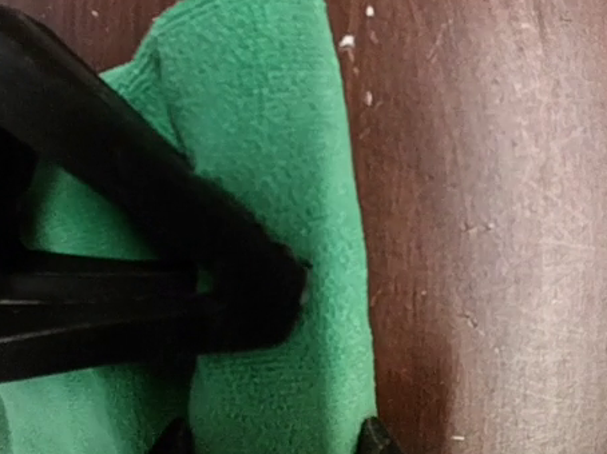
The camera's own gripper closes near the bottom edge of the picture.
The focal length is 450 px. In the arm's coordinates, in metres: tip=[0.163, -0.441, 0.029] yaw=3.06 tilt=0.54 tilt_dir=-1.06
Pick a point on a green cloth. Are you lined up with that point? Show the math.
Green cloth: at (290, 411)
Spot straight below the gripper: (275, 441)
Error right in the picture ≈ 0.006 m
Error up in the picture ≈ 0.013 m
Picture right, in the arm's axes = (cos(yaw), sin(yaw)) = (cos(3.06), sin(3.06)) = (-0.997, 0.082)
Picture up, in the arm's axes = (-sin(yaw), cos(yaw)) = (-0.082, -0.997)
Move = error right * picture right + error up * picture up = 0.006 * (-0.997, 0.082) + 0.013 * (-0.082, -0.997) = (-0.007, -0.012) m
New position = tip + move = (0.163, -0.441) + (-0.007, -0.012) = (0.156, -0.453) m
Distance to move = sqrt((-0.007)^2 + (-0.012)^2) = 0.014 m
Lined up (within 0.02 m)? 0.014 < 0.02, so yes
